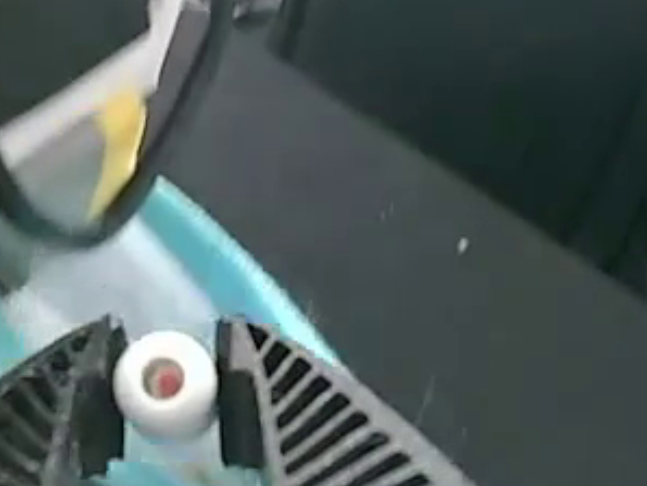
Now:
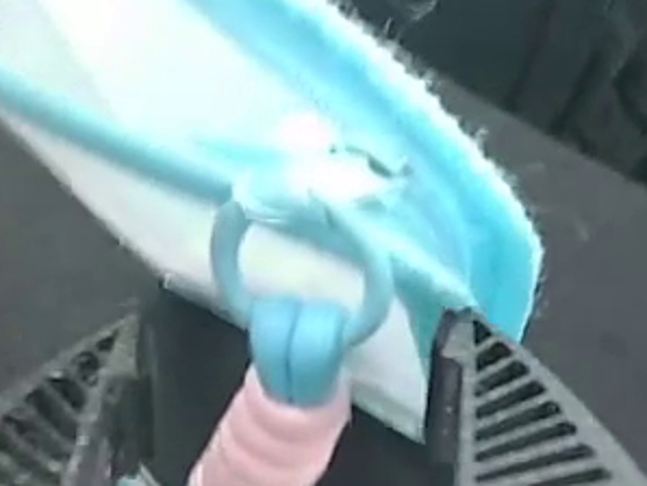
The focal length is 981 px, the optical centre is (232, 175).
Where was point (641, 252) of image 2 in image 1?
out of view
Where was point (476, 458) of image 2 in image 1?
on the gripper
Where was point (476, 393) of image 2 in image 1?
on the gripper
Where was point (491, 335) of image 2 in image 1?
on the gripper
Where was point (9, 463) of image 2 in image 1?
on the gripper
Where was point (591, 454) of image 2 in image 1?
on the gripper
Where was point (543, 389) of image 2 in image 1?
on the gripper
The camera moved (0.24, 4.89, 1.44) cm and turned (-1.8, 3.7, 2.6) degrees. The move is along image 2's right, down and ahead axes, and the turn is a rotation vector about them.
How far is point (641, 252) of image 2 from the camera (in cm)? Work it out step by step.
Match in image 1: out of view, so can't triangulate
Depth ≈ 40.6 cm
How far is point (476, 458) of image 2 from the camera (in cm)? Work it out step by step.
Match in image 1: it moves with the camera, so can't triangulate
Depth ≈ 10.0 cm
